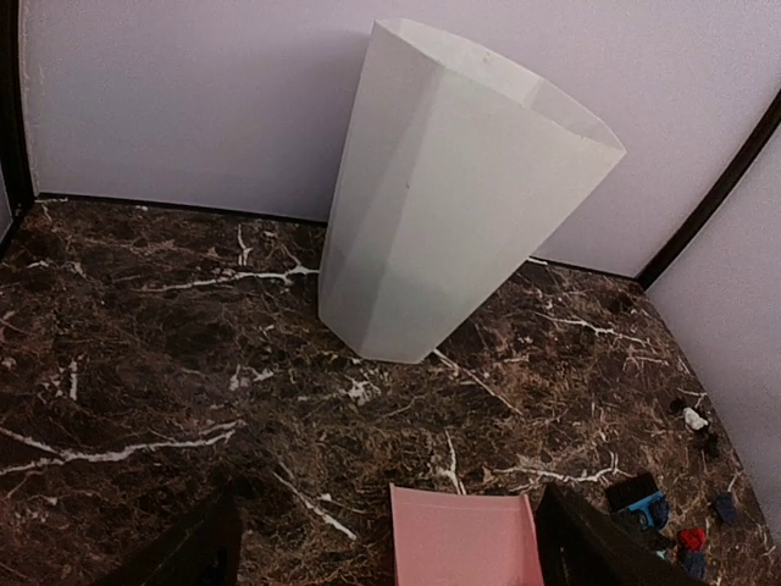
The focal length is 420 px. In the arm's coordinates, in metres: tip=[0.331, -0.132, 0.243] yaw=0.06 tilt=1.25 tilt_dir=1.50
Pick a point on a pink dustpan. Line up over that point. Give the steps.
Pink dustpan: at (454, 540)
Going straight down, the gripper lands: below the picture
Gap right in the picture ≈ 0.152 m
Gap up in the picture ≈ 0.053 m
Picture right, in the arm's axes = (cos(yaw), sin(yaw)) = (cos(0.06), sin(0.06)) = (0.998, 0.060)
Picture up, in the arm's axes = (-sin(yaw), cos(yaw)) = (-0.060, 0.998)
Move = gap right × picture right + gap up × picture up = 0.152 × (0.998, 0.060) + 0.053 × (-0.060, 0.998) = (0.149, 0.062) m
Target = tip + move = (0.331, -0.132) + (0.149, 0.062) = (0.480, -0.070) m
Length of the move = √(0.149² + 0.062²) = 0.161 m
Lined up before moving (within 0.02 m)? 0.161 ≥ 0.02, so no
